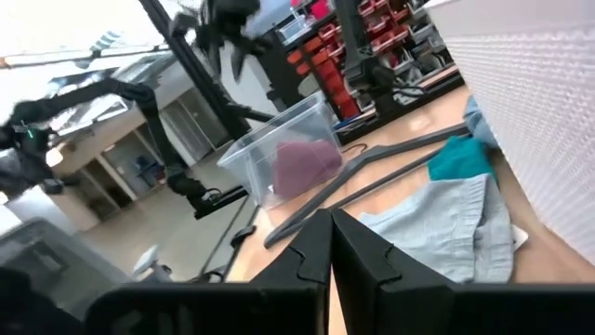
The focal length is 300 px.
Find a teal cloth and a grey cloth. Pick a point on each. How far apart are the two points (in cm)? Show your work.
Teal cloth: at (459, 163), depth ≈ 38.4 cm
Grey cloth: at (447, 226), depth ≈ 30.9 cm
Offset in the image plane ≈ 8.6 cm
Depth offset = 38.4 − 30.9 = 7.5 cm
Straight-line distance = √(offset in the image plane² + depth offset²) = √(8.6² + 7.5²) = 11.4 cm
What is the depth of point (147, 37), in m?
4.638
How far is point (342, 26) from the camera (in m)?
0.684
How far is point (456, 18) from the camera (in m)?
0.181
